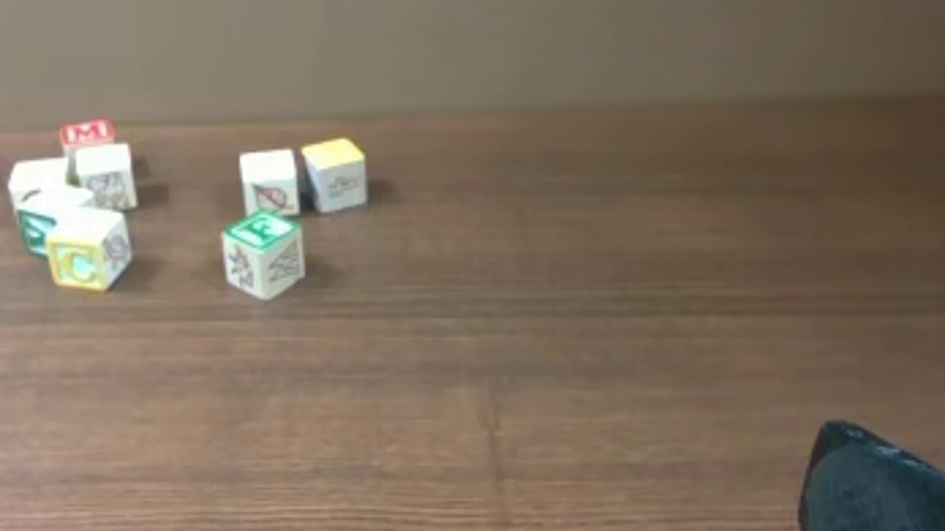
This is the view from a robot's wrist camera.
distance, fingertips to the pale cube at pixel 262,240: 34 cm
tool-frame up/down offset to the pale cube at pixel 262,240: 15 cm down
